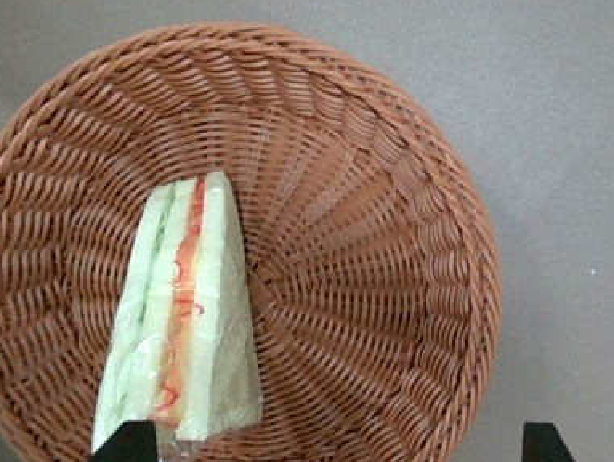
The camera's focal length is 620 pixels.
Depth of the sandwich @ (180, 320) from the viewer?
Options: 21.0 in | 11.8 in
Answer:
11.8 in
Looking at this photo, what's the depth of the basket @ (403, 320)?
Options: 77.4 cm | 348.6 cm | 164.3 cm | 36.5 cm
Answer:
36.5 cm
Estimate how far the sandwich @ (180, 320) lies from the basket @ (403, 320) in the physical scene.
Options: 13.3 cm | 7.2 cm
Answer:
13.3 cm
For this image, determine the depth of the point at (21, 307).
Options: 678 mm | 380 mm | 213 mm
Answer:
380 mm
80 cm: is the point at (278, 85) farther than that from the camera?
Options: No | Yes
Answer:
No
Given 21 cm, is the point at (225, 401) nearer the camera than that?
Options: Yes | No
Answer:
No
